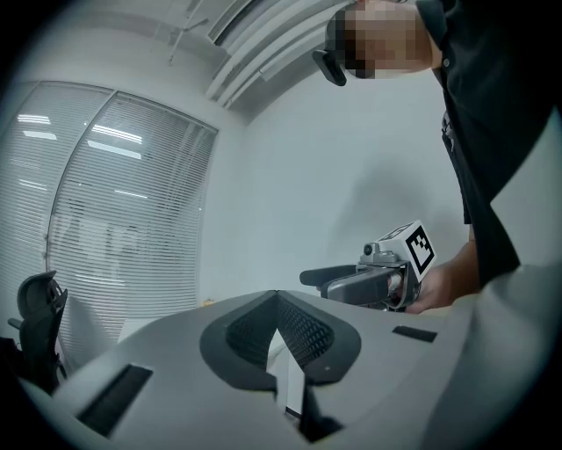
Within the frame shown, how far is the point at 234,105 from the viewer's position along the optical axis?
3.978 ft

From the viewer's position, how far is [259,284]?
2.471 feet

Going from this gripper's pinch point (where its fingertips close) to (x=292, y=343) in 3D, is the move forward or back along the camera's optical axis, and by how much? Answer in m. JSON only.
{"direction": "back", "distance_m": 0.032}

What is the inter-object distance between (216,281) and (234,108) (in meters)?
1.81

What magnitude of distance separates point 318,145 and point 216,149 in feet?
2.92

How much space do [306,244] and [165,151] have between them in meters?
1.18

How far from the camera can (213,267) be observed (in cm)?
92.4

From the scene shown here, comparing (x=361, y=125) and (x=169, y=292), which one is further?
(x=169, y=292)

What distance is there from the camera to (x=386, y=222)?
413 millimetres

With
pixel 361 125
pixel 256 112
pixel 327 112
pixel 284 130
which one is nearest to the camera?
pixel 361 125

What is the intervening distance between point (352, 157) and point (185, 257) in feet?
3.79

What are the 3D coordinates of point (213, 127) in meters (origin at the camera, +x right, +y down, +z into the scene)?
(-0.630, -0.922, 1.012)

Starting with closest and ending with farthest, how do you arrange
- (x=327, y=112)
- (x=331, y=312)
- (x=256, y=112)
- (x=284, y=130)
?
(x=331, y=312), (x=327, y=112), (x=284, y=130), (x=256, y=112)

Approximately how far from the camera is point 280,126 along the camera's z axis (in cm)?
90.8

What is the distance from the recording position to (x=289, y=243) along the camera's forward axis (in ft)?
2.21

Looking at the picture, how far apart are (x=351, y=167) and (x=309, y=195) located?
0.24 meters

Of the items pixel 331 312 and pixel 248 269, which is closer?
pixel 331 312

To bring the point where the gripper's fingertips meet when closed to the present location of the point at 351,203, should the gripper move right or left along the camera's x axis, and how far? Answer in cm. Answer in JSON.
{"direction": "right", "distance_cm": 28.9}

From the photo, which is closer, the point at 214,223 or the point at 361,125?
the point at 361,125

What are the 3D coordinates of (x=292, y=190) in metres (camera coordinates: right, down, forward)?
(0.069, -0.193, 0.719)

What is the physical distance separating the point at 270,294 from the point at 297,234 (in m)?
0.56

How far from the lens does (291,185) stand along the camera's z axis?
72.6 cm

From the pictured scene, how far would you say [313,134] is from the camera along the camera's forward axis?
693 millimetres

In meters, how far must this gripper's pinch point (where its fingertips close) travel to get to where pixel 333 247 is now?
0.48

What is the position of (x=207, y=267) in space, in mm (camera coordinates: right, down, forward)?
(-542, 319, 892)

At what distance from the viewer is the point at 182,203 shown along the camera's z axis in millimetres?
820

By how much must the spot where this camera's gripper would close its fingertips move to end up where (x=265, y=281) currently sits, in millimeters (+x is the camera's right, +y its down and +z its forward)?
(-93, 275, 617)
